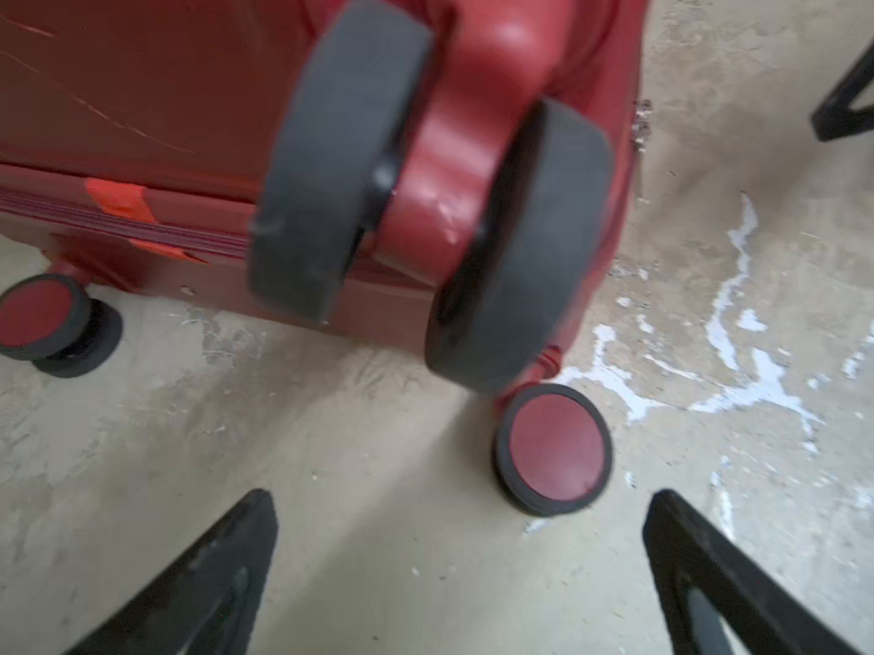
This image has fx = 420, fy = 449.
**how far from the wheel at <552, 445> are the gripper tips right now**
11.2 cm

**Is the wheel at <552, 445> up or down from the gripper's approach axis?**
down

